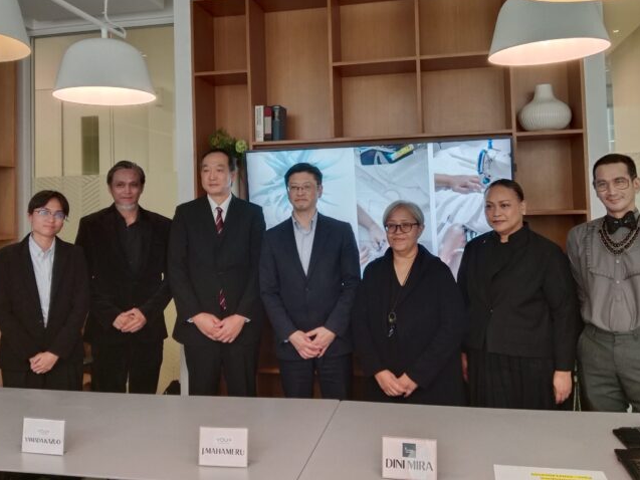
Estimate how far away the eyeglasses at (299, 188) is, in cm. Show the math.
Opposite edges: (287, 189), (314, 188)
True size ≈ 12.3 cm
Apparent size = √((314 − 287)² + (189 − 188)²) = 27 px
Focal length ≈ 600 px
Depth = focal length × true size ÷ apparent size = 600 × 12.3 ÷ 27 = 273.3 cm
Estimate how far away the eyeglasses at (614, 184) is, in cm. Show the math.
Opposite edges: (593, 184), (633, 180)
True size ≈ 15.9 cm
Apparent size = √((633 − 593)² + (184 − 180)²) = 40 px
Depth = focal length × true size ÷ apparent size = 600 × 15.9 ÷ 40 = 238.5 cm
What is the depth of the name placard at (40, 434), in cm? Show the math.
Opposite edges: (21, 436), (65, 436)
True size ≈ 14.0 cm
Apparent size = 65 − 21 = 44 px
Depth = focal length × true size ÷ apparent size = 600 × 14.0 ÷ 44 = 190.9 cm
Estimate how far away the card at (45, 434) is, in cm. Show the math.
Opposite edges: (21, 437), (65, 437)
True size ≈ 14.0 cm
Apparent size = 65 − 21 = 44 px
Depth = focal length × true size ÷ apparent size = 600 × 14.0 ÷ 44 = 190.9 cm
